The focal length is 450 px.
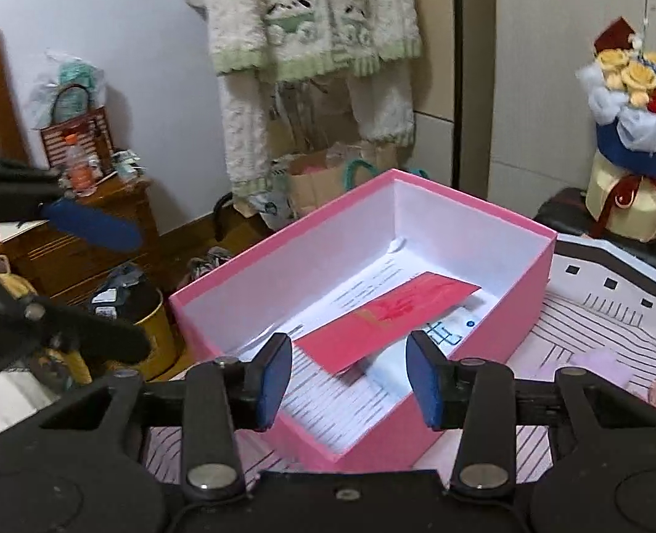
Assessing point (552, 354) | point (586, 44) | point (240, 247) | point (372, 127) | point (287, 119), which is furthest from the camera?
point (240, 247)

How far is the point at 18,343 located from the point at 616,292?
0.569 m

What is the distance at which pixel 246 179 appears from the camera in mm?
1175

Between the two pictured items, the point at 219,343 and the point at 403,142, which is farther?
the point at 403,142

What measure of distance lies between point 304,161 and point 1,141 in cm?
99.9

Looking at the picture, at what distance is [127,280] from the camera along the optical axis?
3.841 ft

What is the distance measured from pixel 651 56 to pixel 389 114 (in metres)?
0.823

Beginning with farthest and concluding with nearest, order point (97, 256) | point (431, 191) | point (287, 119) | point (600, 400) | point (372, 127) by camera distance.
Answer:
point (287, 119) → point (372, 127) → point (97, 256) → point (431, 191) → point (600, 400)

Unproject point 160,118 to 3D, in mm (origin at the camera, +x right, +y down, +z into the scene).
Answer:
(-601, -518, 1507)

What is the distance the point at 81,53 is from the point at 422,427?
58.47 inches

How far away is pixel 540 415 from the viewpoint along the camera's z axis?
83mm

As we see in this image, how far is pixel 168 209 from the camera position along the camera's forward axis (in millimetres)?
1684

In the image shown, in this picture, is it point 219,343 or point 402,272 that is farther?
point 402,272

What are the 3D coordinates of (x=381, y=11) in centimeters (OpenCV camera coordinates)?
(13.5, -65.8, 105.6)

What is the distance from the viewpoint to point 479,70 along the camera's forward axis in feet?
3.941

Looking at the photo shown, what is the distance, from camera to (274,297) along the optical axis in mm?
452

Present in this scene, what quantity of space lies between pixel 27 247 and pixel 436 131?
123.3cm

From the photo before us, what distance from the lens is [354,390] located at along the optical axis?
41.0cm

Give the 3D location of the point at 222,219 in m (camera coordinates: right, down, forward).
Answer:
(-0.430, -0.186, 1.833)

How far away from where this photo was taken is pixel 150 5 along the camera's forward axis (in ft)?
4.214

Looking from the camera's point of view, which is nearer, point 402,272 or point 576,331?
point 576,331

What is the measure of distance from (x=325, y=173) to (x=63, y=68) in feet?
2.877

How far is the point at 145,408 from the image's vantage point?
3.39 inches
